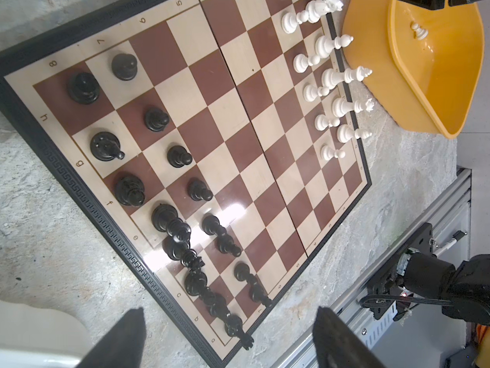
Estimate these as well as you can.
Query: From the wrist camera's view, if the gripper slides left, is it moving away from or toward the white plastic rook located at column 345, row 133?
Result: Away from.
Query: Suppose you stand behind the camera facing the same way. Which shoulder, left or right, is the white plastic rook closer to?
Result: Right.
